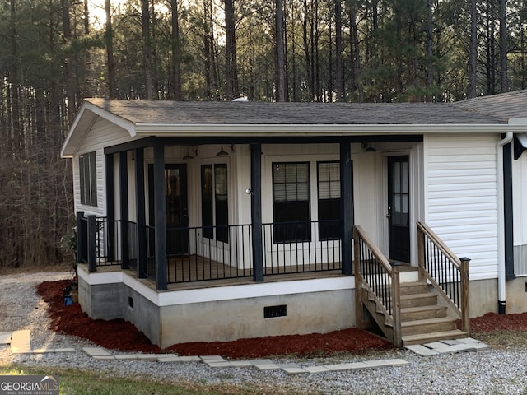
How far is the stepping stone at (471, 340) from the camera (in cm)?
839.1
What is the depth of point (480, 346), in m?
8.141
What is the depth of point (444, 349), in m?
7.938
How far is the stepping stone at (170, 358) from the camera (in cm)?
783.2
